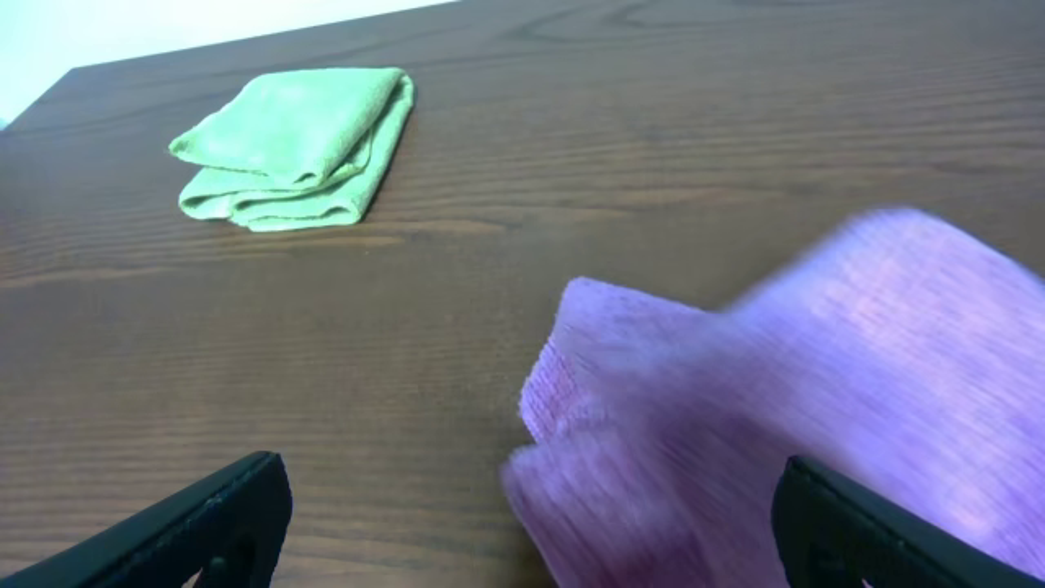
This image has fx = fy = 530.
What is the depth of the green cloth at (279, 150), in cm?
36.2
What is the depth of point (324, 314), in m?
0.29
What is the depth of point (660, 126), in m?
0.35
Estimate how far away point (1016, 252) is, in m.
0.24
